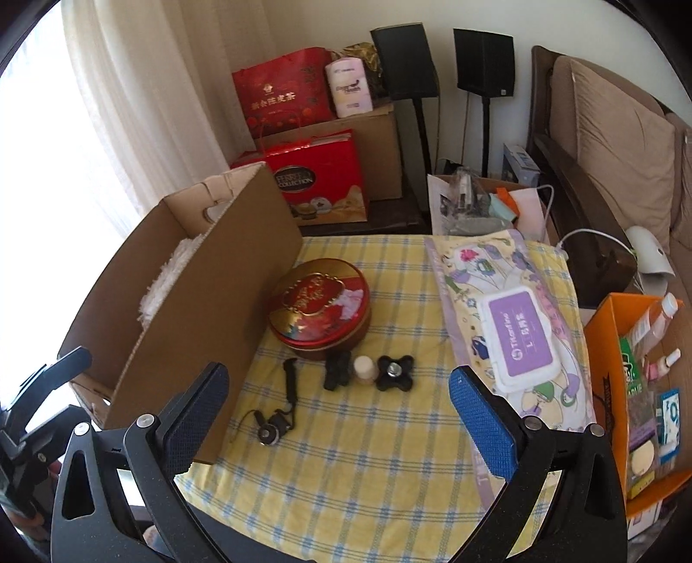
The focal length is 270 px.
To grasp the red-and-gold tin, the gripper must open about 0.11 m.
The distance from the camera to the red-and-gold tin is 0.27 m.
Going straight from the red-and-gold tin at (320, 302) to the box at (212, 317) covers 0.11 m.
